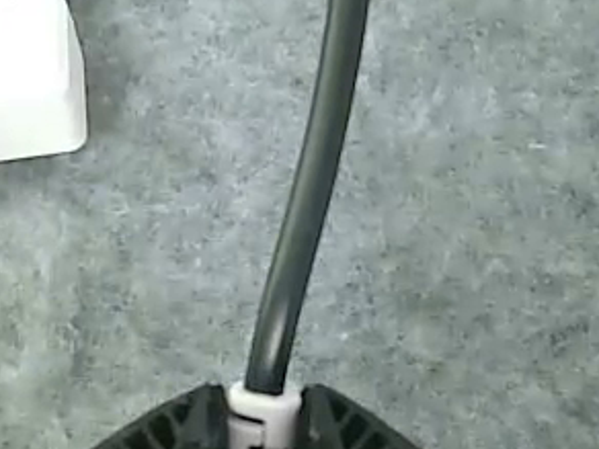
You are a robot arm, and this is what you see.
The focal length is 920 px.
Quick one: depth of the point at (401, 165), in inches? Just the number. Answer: 8.1
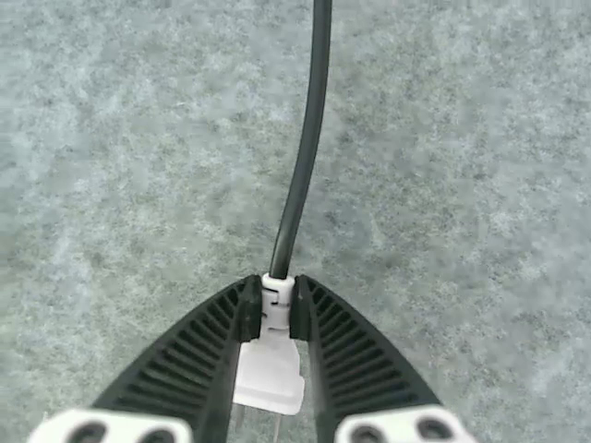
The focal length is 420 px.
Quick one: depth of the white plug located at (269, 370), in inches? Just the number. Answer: 5.0
